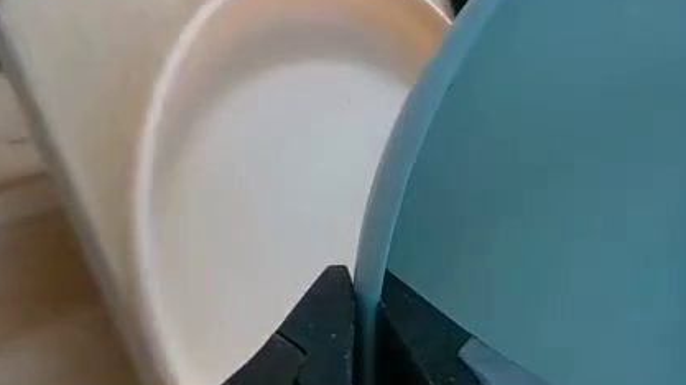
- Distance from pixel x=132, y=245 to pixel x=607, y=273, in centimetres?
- approx. 11.8 cm
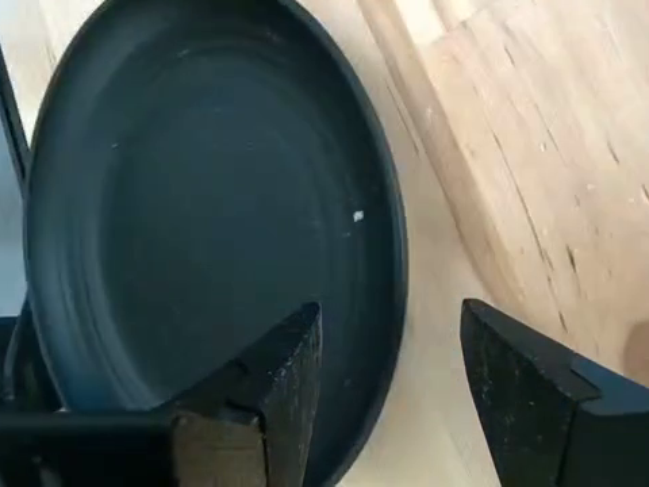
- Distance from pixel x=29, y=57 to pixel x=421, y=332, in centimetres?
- approx. 26.9 cm
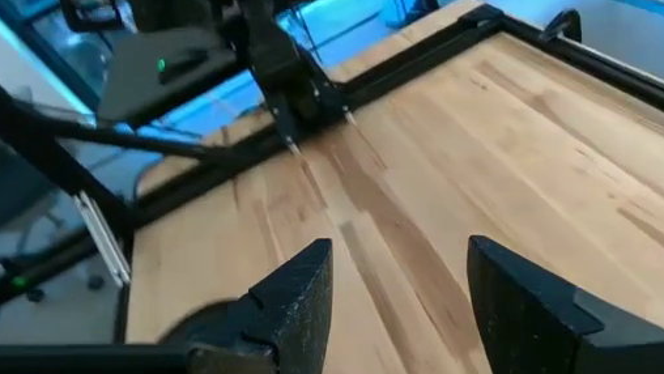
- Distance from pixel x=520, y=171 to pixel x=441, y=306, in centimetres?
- approx. 19.8 cm
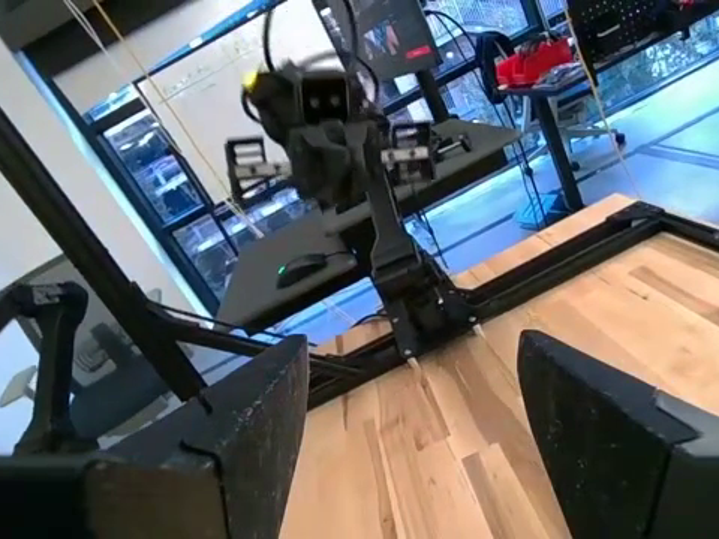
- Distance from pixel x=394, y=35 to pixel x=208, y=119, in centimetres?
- approx. 249.1 cm
